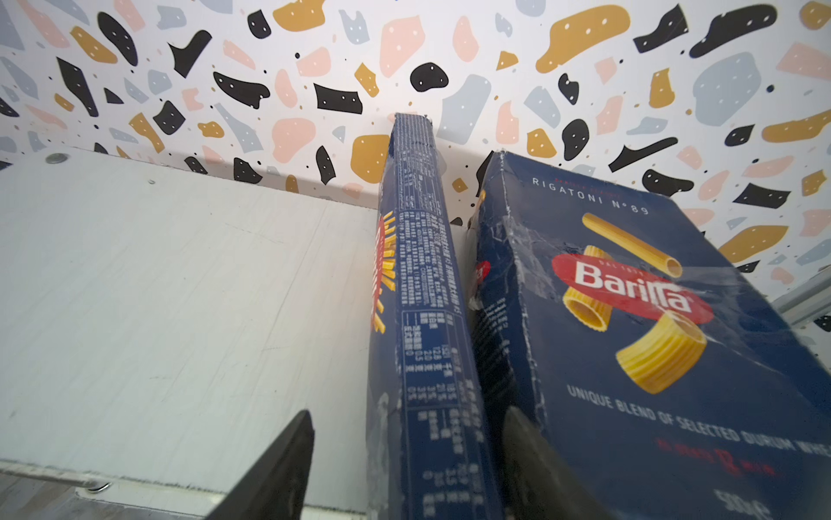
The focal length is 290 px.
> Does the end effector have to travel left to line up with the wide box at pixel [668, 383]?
No.
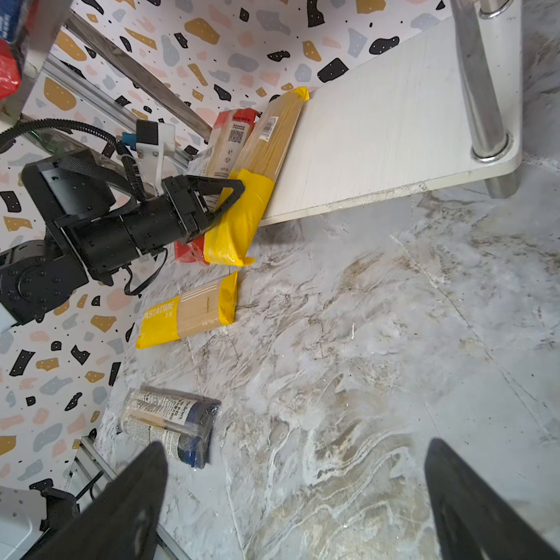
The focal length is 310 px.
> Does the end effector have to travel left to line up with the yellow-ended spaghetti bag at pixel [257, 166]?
Yes.
